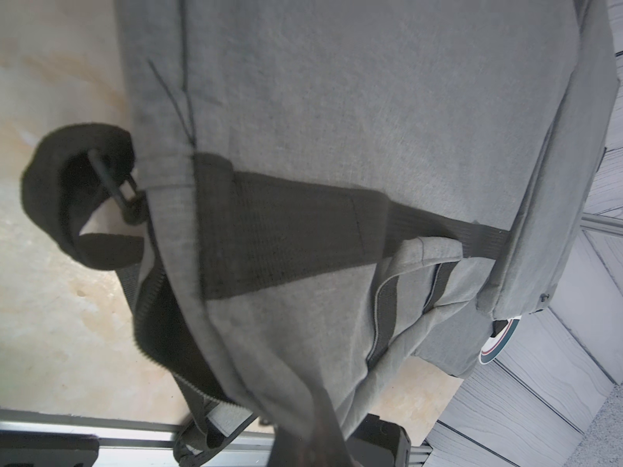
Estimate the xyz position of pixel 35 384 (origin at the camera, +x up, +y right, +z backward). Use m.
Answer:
(-0.096, -0.188, -0.163)

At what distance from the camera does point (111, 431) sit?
0.662 feet

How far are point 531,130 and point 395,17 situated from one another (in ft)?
0.677

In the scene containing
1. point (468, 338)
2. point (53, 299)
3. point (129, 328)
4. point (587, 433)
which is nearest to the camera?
point (53, 299)

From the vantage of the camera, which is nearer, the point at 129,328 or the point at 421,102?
the point at 421,102

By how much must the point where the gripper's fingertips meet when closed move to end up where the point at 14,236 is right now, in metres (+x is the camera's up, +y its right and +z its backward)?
(0.052, -0.162, -0.044)

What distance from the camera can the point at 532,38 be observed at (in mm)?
196

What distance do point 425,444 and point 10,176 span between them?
3.008ft

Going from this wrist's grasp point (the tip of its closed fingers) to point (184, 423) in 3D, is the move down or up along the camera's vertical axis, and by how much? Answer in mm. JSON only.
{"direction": "down", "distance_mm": 116}

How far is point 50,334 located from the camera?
0.160 metres

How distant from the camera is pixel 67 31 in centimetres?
12.8

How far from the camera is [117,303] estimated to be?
0.176m

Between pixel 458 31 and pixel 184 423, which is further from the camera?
pixel 184 423

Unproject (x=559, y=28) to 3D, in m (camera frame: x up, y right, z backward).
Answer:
(0.147, 0.189, -0.216)

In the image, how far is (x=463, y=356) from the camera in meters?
0.516

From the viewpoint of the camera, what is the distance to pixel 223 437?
257 mm

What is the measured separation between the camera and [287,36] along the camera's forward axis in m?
0.082

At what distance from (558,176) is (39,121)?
17.15 inches

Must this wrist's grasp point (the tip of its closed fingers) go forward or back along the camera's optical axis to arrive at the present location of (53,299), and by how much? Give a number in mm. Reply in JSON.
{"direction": "forward", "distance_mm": 62}

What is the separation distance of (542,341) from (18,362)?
95.0 cm

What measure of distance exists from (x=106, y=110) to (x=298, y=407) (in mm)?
174

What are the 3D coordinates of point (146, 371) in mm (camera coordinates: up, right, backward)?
(-106, -136, -203)

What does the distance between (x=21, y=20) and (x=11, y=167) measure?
0.217 feet

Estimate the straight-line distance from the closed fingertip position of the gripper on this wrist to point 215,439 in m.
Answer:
0.233

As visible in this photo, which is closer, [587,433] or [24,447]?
[24,447]

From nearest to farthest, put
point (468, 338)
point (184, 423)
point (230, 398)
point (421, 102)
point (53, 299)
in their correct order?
1. point (230, 398)
2. point (421, 102)
3. point (53, 299)
4. point (184, 423)
5. point (468, 338)

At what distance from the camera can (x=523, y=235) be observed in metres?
0.313
